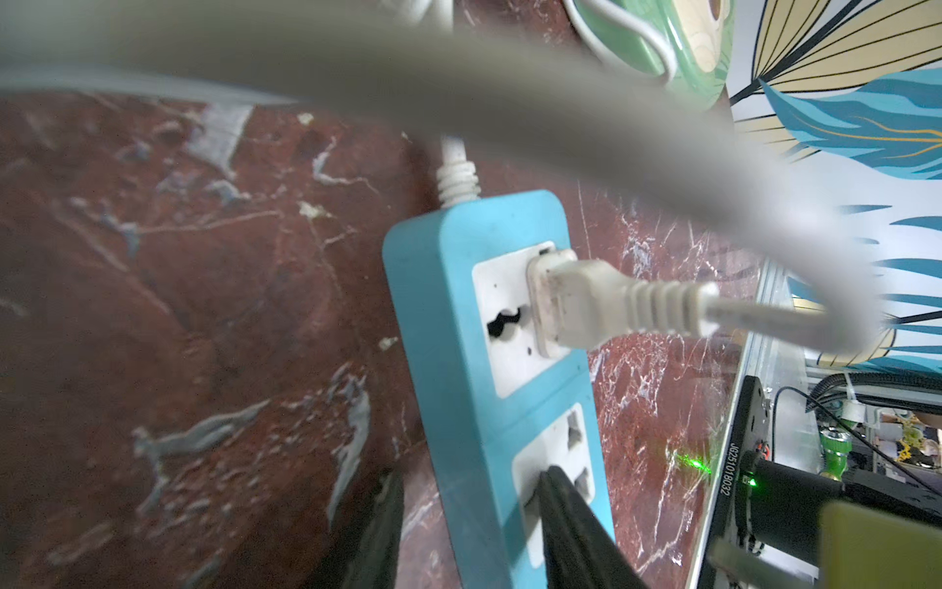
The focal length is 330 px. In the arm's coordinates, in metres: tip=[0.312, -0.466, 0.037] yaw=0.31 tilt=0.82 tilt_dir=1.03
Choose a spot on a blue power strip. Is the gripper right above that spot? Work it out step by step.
Blue power strip: pixel (479, 426)
Going straight down, the gripper lands at: (469, 480)
Offset right in the picture ≈ -0.007 m, ignoring height (the point only appears right of the landing spot because of the viewpoint)
Offset up in the picture ≈ 0.019 m
Picture right, in the arm's axes = (cos(yaw), sin(yaw)) = (cos(0.31), sin(0.31)) = (0.952, 0.305)
Picture up, in the arm's axes = (-sin(yaw), cos(yaw)) = (-0.305, 0.952)
Move = offset right * picture right + offset up * picture up = -0.007 * (0.952, 0.305) + 0.019 * (-0.305, 0.952) = (-0.012, 0.016) m
New position = tip + move = (0.312, -0.466) + (-0.012, 0.016) = (0.300, -0.450) m
Distance to move = sqrt((-0.012)^2 + 0.016^2) = 0.02000 m
Lined up (within 0.02 m)? 0.02000 >= 0.02, so no
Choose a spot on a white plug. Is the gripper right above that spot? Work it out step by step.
White plug: pixel (593, 305)
Going straight down, the gripper lands at: (469, 480)
Offset right in the picture ≈ 0.015 m
Offset up in the picture ≈ 0.048 m
Picture right, in the arm's axes = (cos(yaw), sin(yaw)) = (cos(0.31), sin(0.31)) = (0.952, 0.305)
Picture up, in the arm's axes = (-sin(yaw), cos(yaw)) = (-0.305, 0.952)
Move = offset right * picture right + offset up * picture up = 0.015 * (0.952, 0.305) + 0.048 * (-0.305, 0.952) = (0.000, 0.050) m
New position = tip + move = (0.312, -0.466) + (0.000, 0.050) = (0.312, -0.416) m
Distance to move = sqrt(0.000^2 + 0.050^2) = 0.050 m
Lined up (within 0.02 m)? 0.050 >= 0.02, so no
